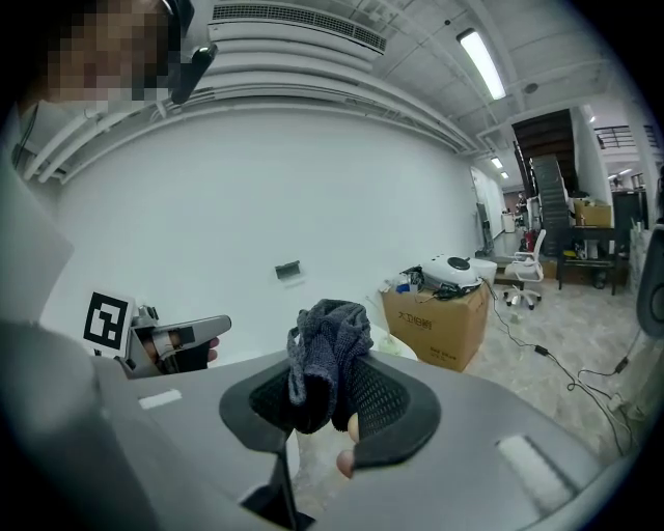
### Is the spot at pixel (x=355, y=356) further away from the camera than the spot at pixel (x=281, y=341)? Reply YES or NO.
NO

### what is distance between the spot at pixel (x=441, y=268) and the spot at pixel (x=465, y=323)
43.6 centimeters

### Which has more distance from the camera: the spot at pixel (x=465, y=323) or the spot at pixel (x=249, y=331)?
The spot at pixel (x=249, y=331)

### Check: the spot at pixel (x=441, y=268) nearer than 60 centimeters to camera? Reply YES or NO.
NO

### Is the spot at pixel (x=243, y=352) more distant from the camera than 50 centimeters? Reply YES or NO.
YES

### camera to the spot at pixel (x=299, y=176) distance pls
114.4 centimeters

